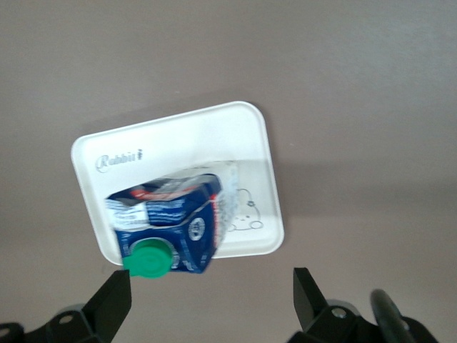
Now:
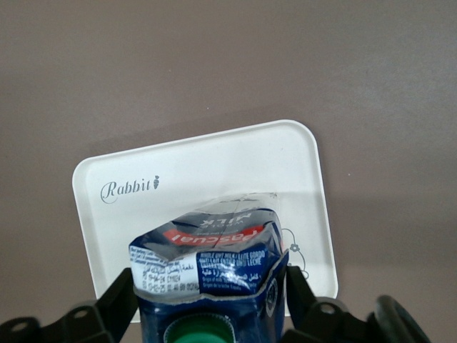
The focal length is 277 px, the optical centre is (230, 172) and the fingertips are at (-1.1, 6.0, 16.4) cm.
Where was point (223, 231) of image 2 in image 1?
[174, 190]
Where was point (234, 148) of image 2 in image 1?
[200, 125]
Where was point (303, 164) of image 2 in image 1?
[255, 137]
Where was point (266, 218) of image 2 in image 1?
[204, 180]
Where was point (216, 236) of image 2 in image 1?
[167, 193]
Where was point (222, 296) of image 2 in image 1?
[160, 226]
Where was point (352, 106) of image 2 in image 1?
[293, 88]
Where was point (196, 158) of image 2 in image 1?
[170, 134]
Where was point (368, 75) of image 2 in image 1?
[306, 61]
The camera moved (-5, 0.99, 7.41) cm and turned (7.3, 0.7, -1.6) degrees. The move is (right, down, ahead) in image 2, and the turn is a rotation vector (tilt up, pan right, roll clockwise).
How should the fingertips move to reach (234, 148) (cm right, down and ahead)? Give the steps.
In image 1: (200, 125)
Lens distortion: small
With the camera's turn undone = (200, 125) rotated by (-7.3, -0.7, 1.6) degrees = (198, 160)
Shift in x = 198 - 234 = -36 px
Pixels from centre = 198 - 230 = -32 px
Depth = (focal length · move right - pixels from centre · move ahead) / shift = (277 · (-5) - (-32) · 7.41) / (-36) = (-1385 - (-237.12)) / (-36) = -1147.88 / (-36) = 31.9 cm
Right of the camera = (x - centre x) · depth / focal length = (234 - 230) · 31.9 / 277 = 0.5 cm
Down from the camera = (y - centre y) · depth / focal length = (148 - 172) · 31.9 / 277 = -2.8 cm
From the fingertips = (right, down, depth) - fingertips = (0.5, -2.8, 31.9) - (-1.1, 6.0, 16.4) = (1.6, -8.8, 15.5) cm
Between the fingers? no
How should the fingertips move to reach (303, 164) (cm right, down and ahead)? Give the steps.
In image 1: (255, 137)
Lens distortion: small
With the camera's turn undone = (255, 137) rotated by (-7.3, -0.7, 1.6) degrees = (252, 173)
Shift in x = 252 - 303 = -51 px
Pixels from centre = 252 - 230 = 22 px
Depth = (focal length · move right - pixels from centre · move ahead) / shift = (277 · (-5) - 22 · 7.41) / (-51) = (-1385 - 163.02) / (-51) = -1548.02 / (-51) = 30.4 cm
Right of the camera = (x - centre x) · depth / focal length = (303 - 230) · 30.4 / 277 = 8.0 cm
Down from the camera = (y - centre y) · depth / focal length = (164 - 172) · 30.4 / 277 = -0.9 cm
From the fingertips = (right, down, depth) - fingertips = (8.0, -0.9, 30.4) - (-1.1, 6.0, 16.4) = (9.1, -6.9, 14.0) cm
Between the fingers? no
